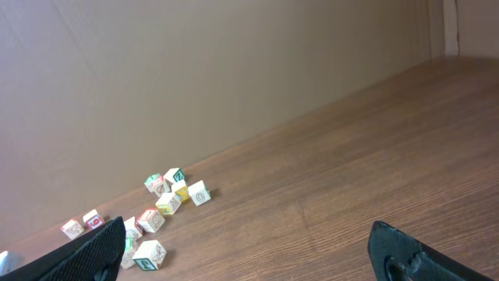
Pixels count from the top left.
(1) Is the left half of the image free of the white cube @ <150, 254>?
(A) yes (B) no
Solution: B
(2) Should the operator aim the camera further left or right to frame the white cube @ <150, 254> in the middle?
(A) left (B) right
Solution: A
(3) Ignoring the half of the frame that the pale cube @ <151, 219> is missing from, which half remains to look at, left or right?
(A) right (B) left
Solution: B
